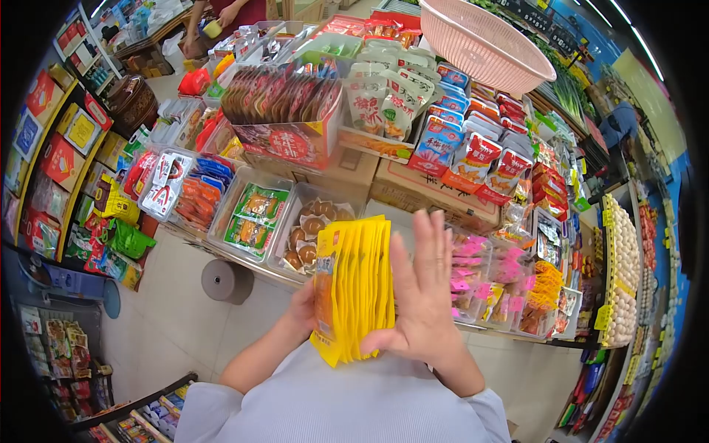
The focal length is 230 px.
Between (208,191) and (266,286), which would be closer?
(208,191)

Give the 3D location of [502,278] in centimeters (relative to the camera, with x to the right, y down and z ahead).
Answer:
(37.5, 13.4, 45.7)

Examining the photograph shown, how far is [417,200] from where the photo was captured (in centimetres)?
44.2

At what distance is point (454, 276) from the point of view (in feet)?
1.488

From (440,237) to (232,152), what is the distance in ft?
1.843

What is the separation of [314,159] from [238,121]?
6.12 inches

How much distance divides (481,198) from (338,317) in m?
0.365

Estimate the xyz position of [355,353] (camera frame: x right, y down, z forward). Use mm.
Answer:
(6, 161, 250)

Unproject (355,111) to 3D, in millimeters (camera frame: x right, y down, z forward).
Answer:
(10, -190, 351)

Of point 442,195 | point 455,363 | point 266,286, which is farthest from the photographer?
point 266,286

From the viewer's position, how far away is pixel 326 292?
0.925 feet

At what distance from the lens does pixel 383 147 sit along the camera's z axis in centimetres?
38.8

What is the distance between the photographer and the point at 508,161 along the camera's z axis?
0.327m

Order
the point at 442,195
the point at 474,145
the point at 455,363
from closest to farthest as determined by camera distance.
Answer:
the point at 455,363 → the point at 474,145 → the point at 442,195

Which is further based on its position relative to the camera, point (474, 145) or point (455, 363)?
point (474, 145)

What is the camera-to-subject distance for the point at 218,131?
0.520 m

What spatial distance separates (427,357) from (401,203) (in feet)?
1.115

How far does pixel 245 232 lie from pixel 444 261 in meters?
0.451

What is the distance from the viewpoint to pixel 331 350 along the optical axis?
0.257m

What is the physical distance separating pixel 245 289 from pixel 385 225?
1.180 m

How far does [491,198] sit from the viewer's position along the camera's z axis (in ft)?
1.308

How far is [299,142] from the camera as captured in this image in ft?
1.119

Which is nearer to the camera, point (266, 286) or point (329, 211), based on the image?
point (329, 211)
